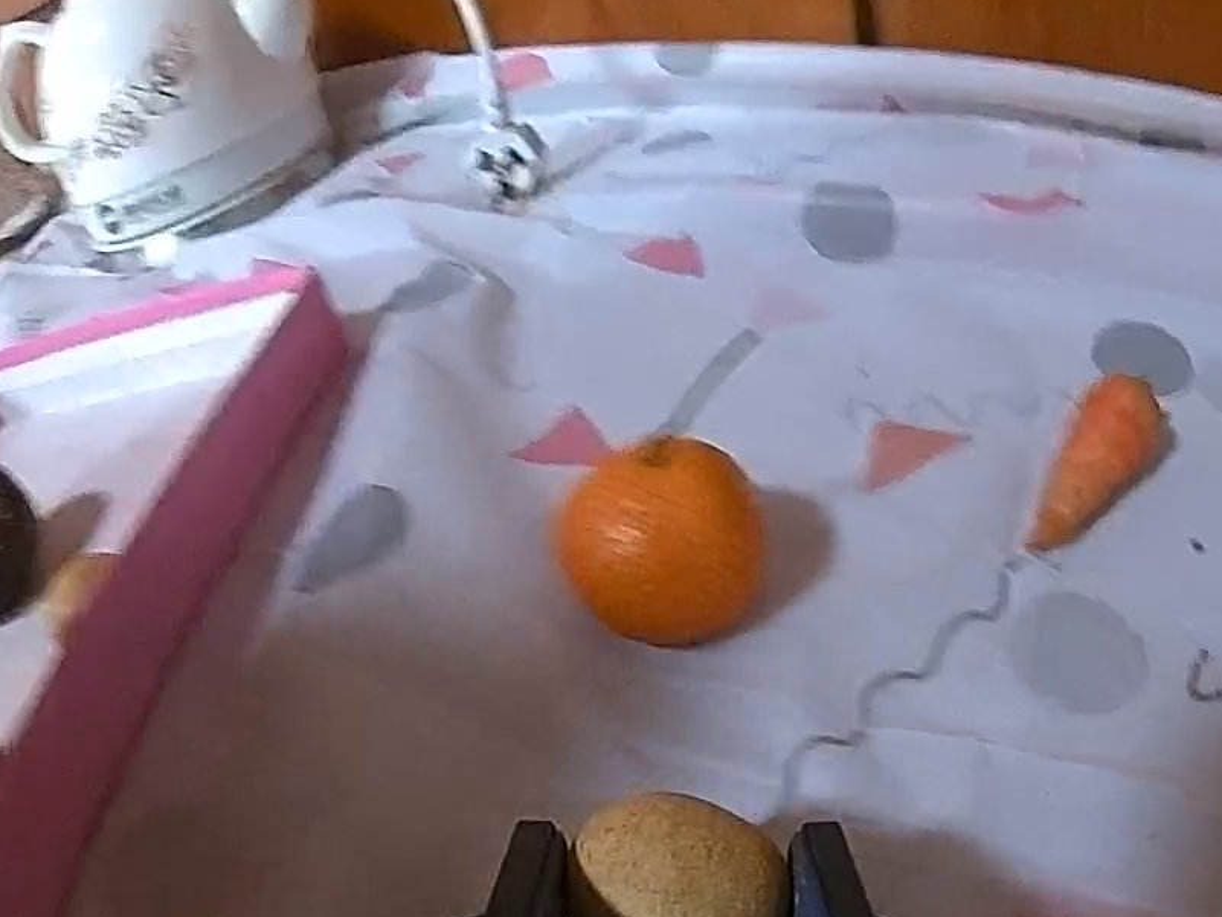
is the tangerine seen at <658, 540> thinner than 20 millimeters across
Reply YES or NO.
NO

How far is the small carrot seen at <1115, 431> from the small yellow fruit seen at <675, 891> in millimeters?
~155 millimeters

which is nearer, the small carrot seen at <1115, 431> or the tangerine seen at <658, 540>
The tangerine

